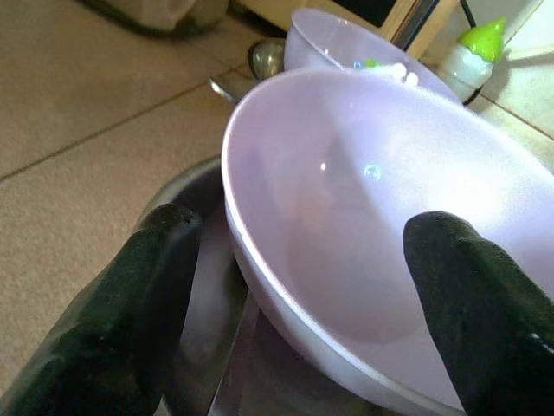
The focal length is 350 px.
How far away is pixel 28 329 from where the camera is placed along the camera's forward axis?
0.109 meters

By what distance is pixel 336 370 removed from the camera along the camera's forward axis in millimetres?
77

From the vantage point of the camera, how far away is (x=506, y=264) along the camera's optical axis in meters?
0.069

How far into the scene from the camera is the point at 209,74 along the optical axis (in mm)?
271

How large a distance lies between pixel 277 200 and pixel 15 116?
0.133 meters

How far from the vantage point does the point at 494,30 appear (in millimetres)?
355

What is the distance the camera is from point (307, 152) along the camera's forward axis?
16.5cm

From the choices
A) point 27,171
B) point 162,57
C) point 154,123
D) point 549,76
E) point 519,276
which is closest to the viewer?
point 519,276

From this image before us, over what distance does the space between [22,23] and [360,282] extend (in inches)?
10.09

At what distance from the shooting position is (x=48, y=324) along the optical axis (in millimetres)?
112

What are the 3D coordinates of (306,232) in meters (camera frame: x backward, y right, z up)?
(-0.161, 0.013, -0.012)

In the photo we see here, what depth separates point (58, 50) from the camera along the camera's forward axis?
0.710ft

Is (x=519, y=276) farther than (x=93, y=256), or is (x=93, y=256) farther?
(x=93, y=256)

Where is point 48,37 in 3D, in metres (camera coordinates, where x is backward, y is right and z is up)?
(-0.222, -0.146, 0.108)

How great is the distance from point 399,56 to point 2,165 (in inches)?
11.58

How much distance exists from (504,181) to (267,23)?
1.017 feet

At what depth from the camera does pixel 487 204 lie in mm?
167

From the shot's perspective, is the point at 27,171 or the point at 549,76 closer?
the point at 27,171

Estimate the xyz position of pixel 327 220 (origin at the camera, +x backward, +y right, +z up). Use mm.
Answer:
(-170, 24, -7)

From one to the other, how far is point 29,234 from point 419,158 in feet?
0.575

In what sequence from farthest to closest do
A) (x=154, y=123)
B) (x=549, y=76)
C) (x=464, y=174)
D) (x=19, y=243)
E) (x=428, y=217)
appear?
1. (x=549, y=76)
2. (x=154, y=123)
3. (x=464, y=174)
4. (x=19, y=243)
5. (x=428, y=217)

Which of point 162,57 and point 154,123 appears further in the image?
point 162,57

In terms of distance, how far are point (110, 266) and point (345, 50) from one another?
0.281m
